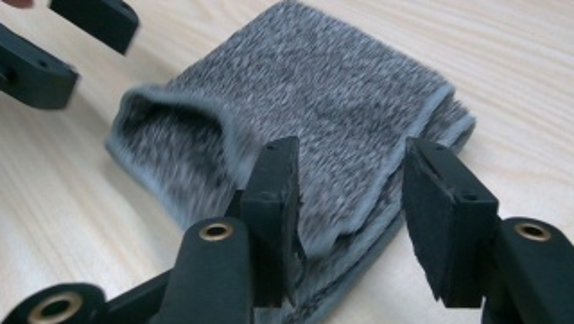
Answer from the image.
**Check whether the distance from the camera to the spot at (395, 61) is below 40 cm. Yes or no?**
yes

